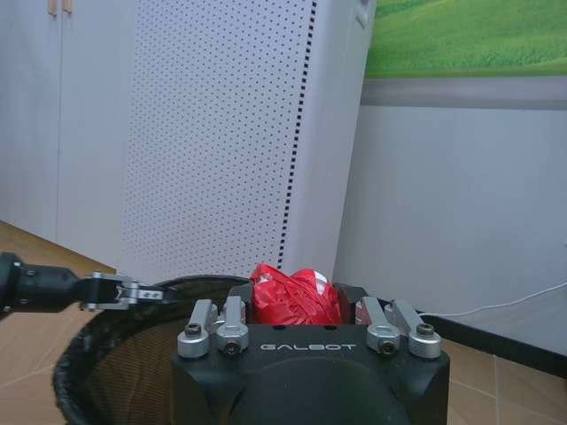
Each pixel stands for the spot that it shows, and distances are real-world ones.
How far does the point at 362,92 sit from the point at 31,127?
120.8 cm

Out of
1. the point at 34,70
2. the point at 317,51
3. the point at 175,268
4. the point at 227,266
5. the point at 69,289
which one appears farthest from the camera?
the point at 34,70

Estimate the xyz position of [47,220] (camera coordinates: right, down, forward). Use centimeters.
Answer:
(-85.4, 1.6, 127.2)

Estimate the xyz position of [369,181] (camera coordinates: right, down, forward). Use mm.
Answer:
(303, -112, 1158)

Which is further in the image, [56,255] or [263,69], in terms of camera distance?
[56,255]

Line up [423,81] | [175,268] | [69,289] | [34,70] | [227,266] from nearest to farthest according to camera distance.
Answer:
[69,289], [227,266], [175,268], [423,81], [34,70]

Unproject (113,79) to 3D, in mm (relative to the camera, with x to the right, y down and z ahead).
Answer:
(-491, -407, 1027)

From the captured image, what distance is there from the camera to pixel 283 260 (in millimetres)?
728

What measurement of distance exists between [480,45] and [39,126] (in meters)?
1.47

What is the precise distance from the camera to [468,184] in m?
1.01

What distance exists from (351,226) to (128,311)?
2.977ft

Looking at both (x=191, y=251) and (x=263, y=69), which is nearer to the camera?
(x=263, y=69)

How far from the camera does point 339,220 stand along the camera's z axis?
3.059 feet

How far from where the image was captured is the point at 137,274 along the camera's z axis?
95.5 centimetres

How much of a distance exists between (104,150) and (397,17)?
1003mm

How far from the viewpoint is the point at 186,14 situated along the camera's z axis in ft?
2.64

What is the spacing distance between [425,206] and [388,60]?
0.48 meters

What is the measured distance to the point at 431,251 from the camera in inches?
42.29

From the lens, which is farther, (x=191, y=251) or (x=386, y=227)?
(x=386, y=227)

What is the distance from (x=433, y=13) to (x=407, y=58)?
0.456ft

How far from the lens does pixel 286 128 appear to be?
69.4 cm

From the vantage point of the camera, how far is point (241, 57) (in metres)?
0.74

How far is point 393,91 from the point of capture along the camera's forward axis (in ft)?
3.60
